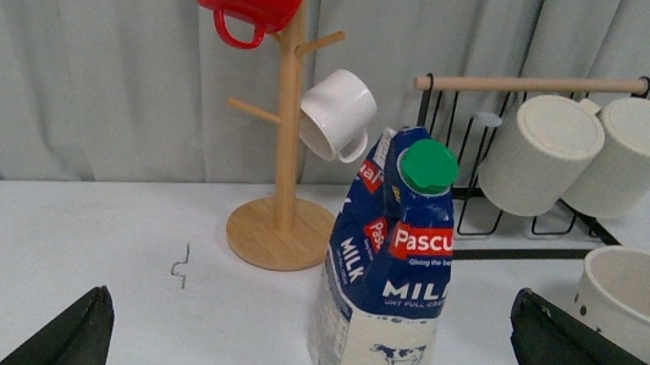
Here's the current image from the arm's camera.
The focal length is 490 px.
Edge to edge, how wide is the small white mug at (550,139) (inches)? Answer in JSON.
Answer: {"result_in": 3.2}
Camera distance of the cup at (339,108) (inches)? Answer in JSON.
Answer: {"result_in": 18.8}
